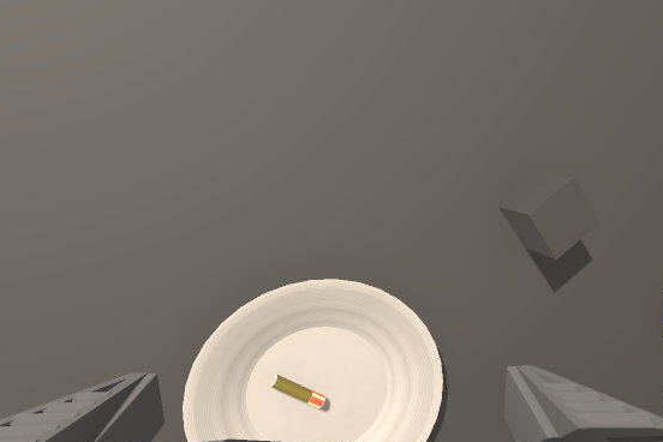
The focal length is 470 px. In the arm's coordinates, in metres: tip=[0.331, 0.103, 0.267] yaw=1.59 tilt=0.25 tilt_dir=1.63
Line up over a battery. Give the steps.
Battery: pixel (298, 392)
Spot straight below the gripper: (276, 225)
Error right in the image ≈ 0.008 m
Error up in the image ≈ -0.128 m
Image right, in the arm's axes = (cos(yaw), sin(yaw)) = (cos(1.59), sin(1.59)) = (-0.019, 1.000)
Image up, in the arm's axes = (-sin(yaw), cos(yaw)) = (-1.000, -0.019)
Move = error right × image right + error up × image up = 0.008 × (-0.019, 1.000) + (-0.128) × (-1.000, -0.019) = (0.128, 0.010) m
Target = tip + move = (0.331, 0.103) + (0.128, 0.010) = (0.459, 0.113) m
Length of the move = √(0.128² + 0.010²) = 0.128 m
Already lined up (within 0.02 m)? 0.128 ≥ 0.02, so no
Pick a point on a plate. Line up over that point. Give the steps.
Plate: pixel (324, 357)
Spot straight below the gripper: (276, 225)
Error right in the image ≈ 0.031 m
Error up in the image ≈ -0.107 m
Image right, in the arm's axes = (cos(yaw), sin(yaw)) = (cos(1.59), sin(1.59)) = (-0.019, 1.000)
Image up, in the arm's axes = (-sin(yaw), cos(yaw)) = (-1.000, -0.019)
Move = error right × image right + error up × image up = 0.031 × (-0.019, 1.000) + (-0.107) × (-1.000, -0.019) = (0.106, 0.033) m
Target = tip + move = (0.331, 0.103) + (0.106, 0.033) = (0.437, 0.136) m
Length of the move = √(0.106² + 0.033²) = 0.111 m
Already lined up (within 0.02 m)? 0.111 ≥ 0.02, so no
